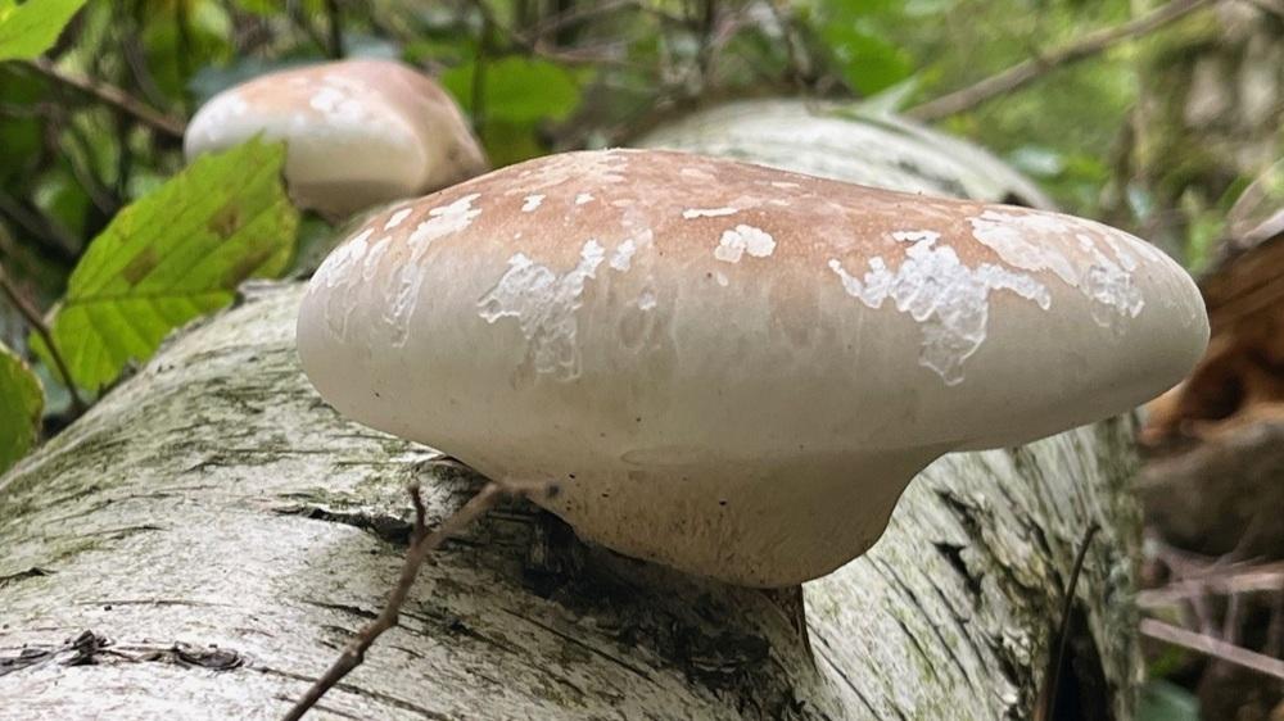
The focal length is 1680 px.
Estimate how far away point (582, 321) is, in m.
0.279
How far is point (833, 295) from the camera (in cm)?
27.7
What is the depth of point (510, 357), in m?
0.281
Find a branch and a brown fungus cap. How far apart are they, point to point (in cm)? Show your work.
Branch: at (408, 581), depth ≈ 25.7 cm
Brown fungus cap: at (735, 343), depth ≈ 27.4 cm
Gap in the image plane ≈ 6.3 cm
Depth gap = 27.4 - 25.7 = 1.7 cm
Total distance = √(gap in the image plane² + depth gap²) = √(6.3² + 1.7²) = 6.5 cm
